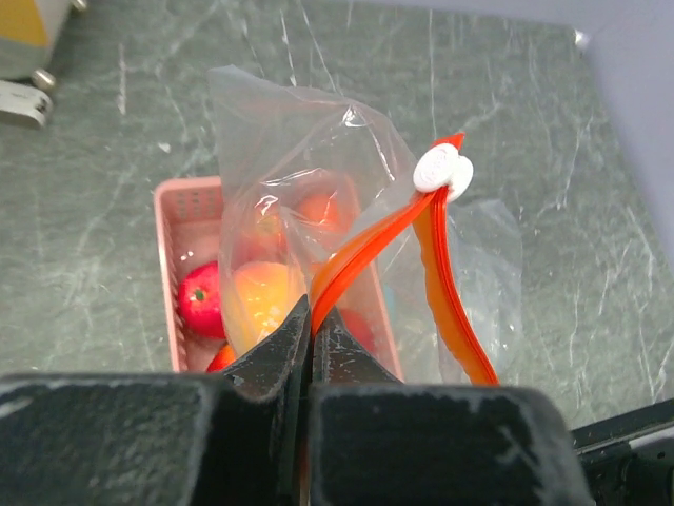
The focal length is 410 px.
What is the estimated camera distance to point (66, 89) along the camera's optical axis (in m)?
0.487

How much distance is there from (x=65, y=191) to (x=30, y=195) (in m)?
0.034

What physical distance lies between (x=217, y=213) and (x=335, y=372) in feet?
1.365

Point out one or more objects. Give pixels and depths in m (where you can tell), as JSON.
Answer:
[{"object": "zip-top bag", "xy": [306, 170]}, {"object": "white slider", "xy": [442, 172], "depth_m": 0.117}]

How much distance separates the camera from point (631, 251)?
2.233 ft

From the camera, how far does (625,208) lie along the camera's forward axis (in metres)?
0.709

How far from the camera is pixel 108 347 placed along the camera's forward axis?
41.8cm

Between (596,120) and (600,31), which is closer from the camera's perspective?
(596,120)

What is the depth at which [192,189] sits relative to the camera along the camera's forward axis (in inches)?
16.29

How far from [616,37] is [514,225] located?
19.79 inches

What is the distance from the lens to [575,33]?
0.827 metres

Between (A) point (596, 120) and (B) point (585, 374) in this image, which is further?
(A) point (596, 120)

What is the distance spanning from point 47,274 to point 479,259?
527mm

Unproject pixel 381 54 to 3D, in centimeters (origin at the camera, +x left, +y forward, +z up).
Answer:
(-7.3, 65.2, 32.0)

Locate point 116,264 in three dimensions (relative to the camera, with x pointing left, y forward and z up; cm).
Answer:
(23.8, 44.5, -0.9)

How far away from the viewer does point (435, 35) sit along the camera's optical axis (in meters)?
0.702

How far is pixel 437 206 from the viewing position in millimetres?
122

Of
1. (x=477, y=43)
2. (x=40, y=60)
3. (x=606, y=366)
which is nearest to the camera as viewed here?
(x=40, y=60)
